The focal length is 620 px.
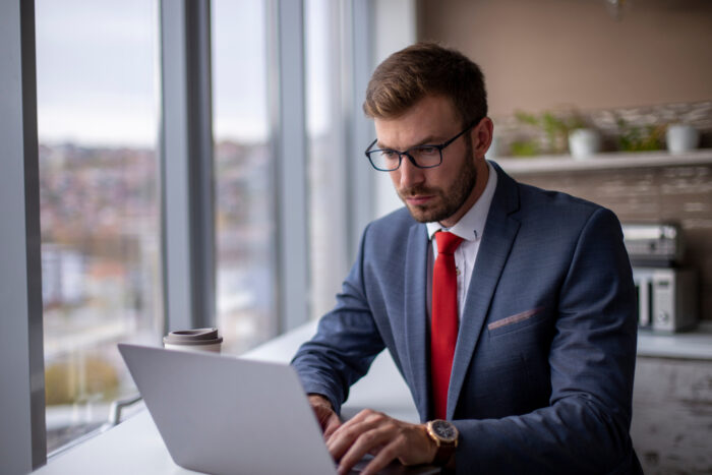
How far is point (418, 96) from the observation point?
53.1 inches

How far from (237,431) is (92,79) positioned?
49.6 inches

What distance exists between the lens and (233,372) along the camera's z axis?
33.4 inches

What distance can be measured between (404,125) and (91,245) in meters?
0.99

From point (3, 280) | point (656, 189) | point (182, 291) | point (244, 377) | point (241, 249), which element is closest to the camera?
point (244, 377)

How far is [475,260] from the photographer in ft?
4.67

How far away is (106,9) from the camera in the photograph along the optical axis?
1830mm

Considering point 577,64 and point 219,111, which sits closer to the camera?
point 219,111

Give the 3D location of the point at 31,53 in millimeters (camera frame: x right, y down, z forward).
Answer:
(-731, -414, 1398)

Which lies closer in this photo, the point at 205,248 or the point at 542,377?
the point at 542,377

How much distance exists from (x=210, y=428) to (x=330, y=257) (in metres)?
2.55

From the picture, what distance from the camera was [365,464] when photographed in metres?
1.00

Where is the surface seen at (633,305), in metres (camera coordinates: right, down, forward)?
(0.56, 0.14, 1.26)

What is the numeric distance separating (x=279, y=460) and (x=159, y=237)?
1315mm

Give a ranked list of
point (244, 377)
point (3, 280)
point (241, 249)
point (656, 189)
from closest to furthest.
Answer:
point (244, 377) < point (3, 280) < point (241, 249) < point (656, 189)

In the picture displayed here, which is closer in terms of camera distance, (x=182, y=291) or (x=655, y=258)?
(x=182, y=291)

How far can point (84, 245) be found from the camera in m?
1.74

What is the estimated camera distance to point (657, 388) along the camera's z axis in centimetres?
266

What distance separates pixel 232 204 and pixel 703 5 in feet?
8.49

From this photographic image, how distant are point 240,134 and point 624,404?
1861mm

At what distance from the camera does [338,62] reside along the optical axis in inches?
143

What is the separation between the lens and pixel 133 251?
194 centimetres

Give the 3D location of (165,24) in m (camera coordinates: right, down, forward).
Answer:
(-0.62, -0.69, 2.03)
